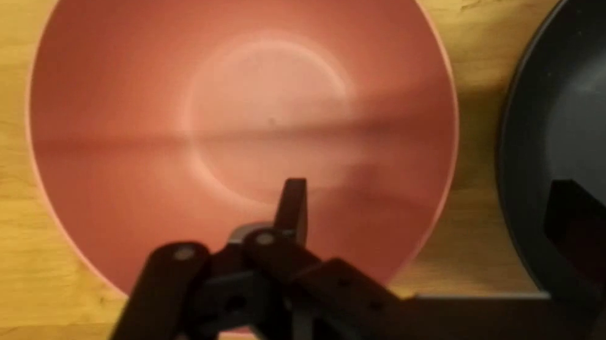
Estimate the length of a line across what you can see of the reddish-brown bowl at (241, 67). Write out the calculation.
Real span ≈ 16.9 cm
Edge pixels: (28, 113), (454, 95)
Span in pixels = √((454 - 28)² + (113 - 95)²) = 426 px
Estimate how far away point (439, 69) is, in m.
0.179
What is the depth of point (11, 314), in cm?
26.9
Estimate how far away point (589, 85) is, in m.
0.217
